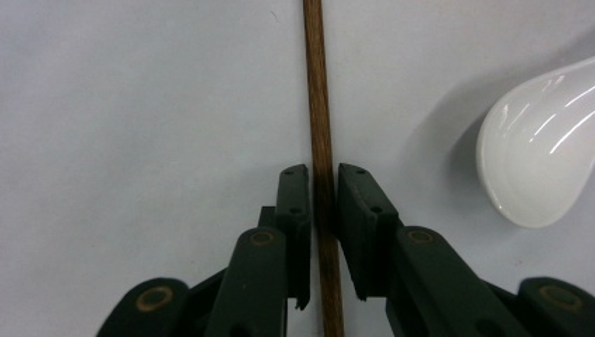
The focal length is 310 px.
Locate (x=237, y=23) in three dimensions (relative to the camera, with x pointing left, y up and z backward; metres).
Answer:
(0.020, 0.050, -0.103)

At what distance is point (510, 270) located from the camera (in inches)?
4.56

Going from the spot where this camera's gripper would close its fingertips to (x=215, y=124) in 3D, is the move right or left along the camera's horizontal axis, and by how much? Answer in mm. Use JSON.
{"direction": "left", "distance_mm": 38}

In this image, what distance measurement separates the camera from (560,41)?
4.30 inches

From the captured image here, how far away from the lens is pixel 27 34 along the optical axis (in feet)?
0.328

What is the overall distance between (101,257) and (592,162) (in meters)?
0.171

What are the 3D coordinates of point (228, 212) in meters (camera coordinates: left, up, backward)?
(0.025, -0.016, -0.108)

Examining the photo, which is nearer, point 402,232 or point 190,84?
point 402,232

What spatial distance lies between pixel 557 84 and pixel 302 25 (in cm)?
8.7

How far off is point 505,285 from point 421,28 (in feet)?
0.333

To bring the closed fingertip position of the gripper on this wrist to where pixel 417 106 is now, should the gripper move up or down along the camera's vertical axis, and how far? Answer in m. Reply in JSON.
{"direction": "up", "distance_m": 0.030}

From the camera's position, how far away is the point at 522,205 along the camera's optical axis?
93 mm

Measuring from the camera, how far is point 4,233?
0.343 feet

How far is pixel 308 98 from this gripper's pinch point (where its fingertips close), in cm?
3.3

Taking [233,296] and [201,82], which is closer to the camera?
[233,296]

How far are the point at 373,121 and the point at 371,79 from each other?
0.015 meters

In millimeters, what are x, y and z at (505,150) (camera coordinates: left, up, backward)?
(-65, 6, -94)

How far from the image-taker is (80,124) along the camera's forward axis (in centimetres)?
10.3

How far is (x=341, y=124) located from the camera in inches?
4.25

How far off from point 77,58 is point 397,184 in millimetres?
119

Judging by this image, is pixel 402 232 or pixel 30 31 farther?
pixel 30 31

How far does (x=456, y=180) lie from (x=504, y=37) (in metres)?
0.054

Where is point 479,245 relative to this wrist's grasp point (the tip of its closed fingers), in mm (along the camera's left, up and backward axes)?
(-59, -21, -1)

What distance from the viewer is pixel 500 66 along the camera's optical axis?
10.9cm

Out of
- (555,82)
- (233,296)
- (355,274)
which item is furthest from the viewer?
(555,82)

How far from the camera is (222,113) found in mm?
105

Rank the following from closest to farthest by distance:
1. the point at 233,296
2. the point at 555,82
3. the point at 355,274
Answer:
the point at 233,296 < the point at 355,274 < the point at 555,82
